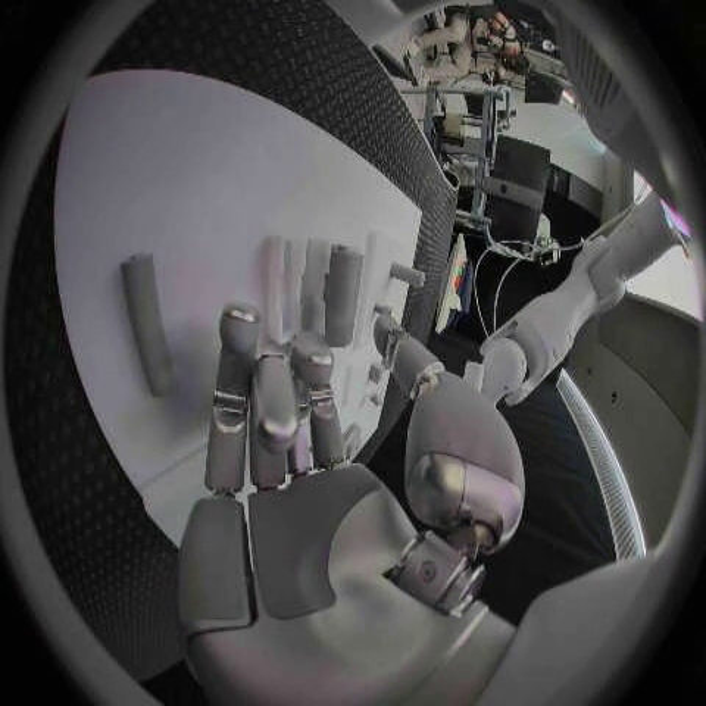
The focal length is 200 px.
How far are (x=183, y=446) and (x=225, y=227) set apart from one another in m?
0.11

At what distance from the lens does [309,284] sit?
5.71 inches

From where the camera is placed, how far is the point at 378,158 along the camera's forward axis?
0.542 feet

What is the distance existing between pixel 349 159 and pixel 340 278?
8.7 centimetres

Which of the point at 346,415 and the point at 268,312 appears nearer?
the point at 268,312

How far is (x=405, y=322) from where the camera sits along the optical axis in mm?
385

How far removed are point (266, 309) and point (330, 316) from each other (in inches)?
1.81

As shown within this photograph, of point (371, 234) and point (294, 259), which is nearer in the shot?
point (294, 259)

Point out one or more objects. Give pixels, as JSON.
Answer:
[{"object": "grey cylinder", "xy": [144, 325]}]

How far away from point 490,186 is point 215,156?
1.26m

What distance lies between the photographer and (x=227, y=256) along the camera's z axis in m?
0.09

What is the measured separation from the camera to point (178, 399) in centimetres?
8.6

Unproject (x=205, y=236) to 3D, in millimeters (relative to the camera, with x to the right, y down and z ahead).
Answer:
(-71, -46, 76)

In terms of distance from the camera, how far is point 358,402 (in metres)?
0.30

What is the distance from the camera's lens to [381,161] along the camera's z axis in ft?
0.56

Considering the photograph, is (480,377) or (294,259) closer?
(294,259)

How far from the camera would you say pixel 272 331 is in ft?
0.42

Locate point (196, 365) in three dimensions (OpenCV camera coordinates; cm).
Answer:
(-8.6, 0.6, 9.2)
